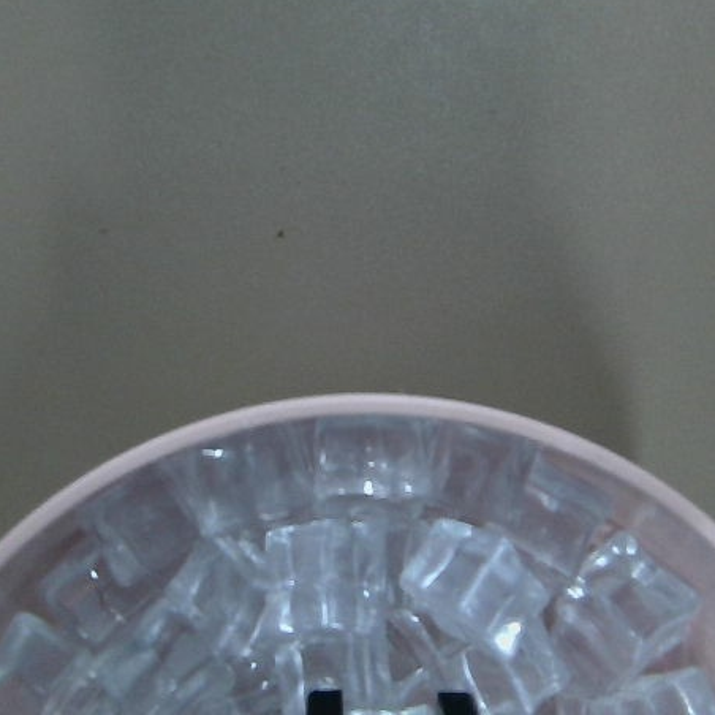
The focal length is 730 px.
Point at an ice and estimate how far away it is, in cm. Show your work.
Position in the image: (464, 576)
Opposite edges: (426, 537), (512, 623)
Apparent size = sqrt((512 - 426)**2 + (623 - 537)**2) = 122 px
True size ~ 2.9 cm
Depth = focal length * true size / apparent size = 730 * 2.9 / 122 = 17.4 cm
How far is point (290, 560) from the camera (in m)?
0.168
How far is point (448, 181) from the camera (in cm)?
22.6
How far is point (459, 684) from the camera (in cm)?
17.5
